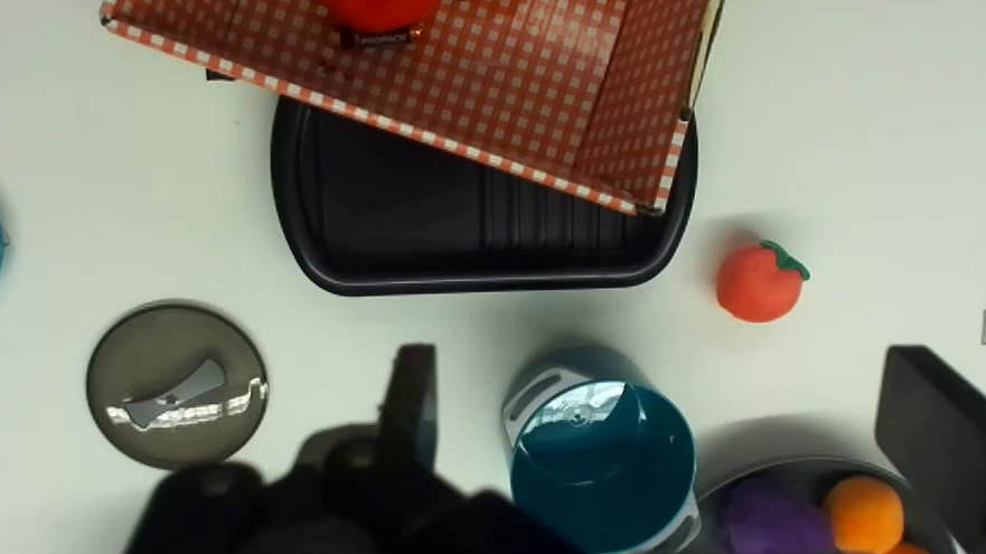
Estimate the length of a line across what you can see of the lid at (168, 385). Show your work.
Actual size: about 11.3 cm
Opposite edges: (87, 398), (264, 370)
Size in the image = sqrt((264 - 87)^2 + (398 - 370)^2) = 179 px
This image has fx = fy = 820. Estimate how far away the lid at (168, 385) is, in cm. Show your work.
Distance = focal length * actual size / size in the image = 820 * 11.3 / 179 = 51.8 cm
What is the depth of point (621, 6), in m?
0.489
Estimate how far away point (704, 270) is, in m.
0.557
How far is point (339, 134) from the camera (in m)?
0.504
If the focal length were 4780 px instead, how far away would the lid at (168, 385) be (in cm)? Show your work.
Distance = focal length * actual size / size in the image = 4780 * 11.3 / 179 = 301.8 cm
